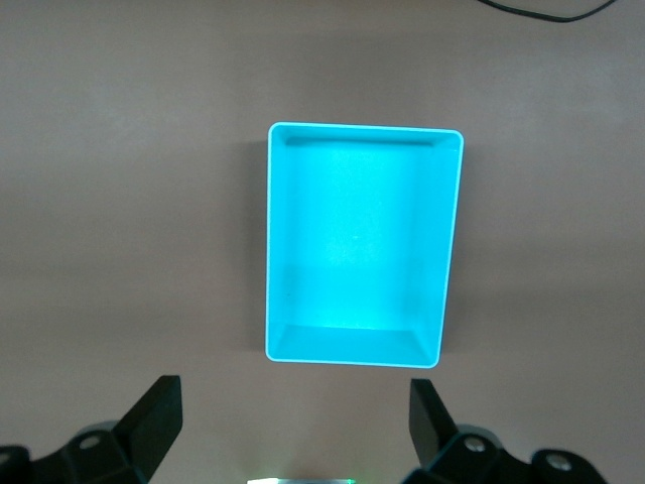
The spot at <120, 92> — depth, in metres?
0.571 m
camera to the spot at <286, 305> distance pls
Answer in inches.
24.9 in
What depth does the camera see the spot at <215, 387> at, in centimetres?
66.7 cm
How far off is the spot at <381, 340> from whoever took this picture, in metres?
0.605 m
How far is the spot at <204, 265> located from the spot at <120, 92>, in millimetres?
286 mm
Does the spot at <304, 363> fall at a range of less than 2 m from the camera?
yep
